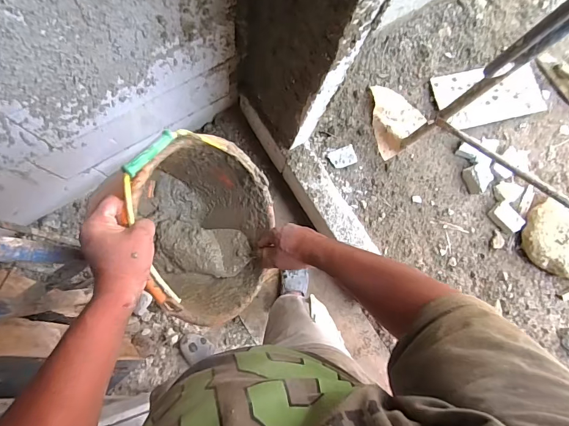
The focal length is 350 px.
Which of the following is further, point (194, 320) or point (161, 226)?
point (161, 226)

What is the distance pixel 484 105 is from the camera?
152.5 cm

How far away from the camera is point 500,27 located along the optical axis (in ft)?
5.35

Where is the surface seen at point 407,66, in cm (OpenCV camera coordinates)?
(52.6, -62.7, 151.5)

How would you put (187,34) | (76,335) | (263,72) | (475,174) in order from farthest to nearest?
(475,174) → (263,72) → (187,34) → (76,335)

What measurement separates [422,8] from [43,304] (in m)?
1.62

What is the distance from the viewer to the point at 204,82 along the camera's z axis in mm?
1037

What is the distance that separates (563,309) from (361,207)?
888 millimetres

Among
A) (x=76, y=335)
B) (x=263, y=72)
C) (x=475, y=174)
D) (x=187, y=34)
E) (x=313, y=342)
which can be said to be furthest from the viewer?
(x=475, y=174)

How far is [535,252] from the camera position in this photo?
1392 millimetres

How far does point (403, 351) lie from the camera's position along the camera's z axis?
365 mm

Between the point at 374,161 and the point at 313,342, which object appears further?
the point at 374,161

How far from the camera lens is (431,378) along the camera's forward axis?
0.31m

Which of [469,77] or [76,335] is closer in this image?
[76,335]

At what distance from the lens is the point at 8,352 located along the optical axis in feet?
2.24

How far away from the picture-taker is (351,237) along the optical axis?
114.3 centimetres

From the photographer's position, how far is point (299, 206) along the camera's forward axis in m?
1.32

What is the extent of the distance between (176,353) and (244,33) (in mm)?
1055

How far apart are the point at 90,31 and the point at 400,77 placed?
1226 mm

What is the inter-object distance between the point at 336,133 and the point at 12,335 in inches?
47.20

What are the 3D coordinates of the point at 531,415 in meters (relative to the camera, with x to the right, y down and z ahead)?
(0.158, 0.130, 0.228)

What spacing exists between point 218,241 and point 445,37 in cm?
143.4

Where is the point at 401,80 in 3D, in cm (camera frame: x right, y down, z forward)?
(49.5, -56.4, 150.5)
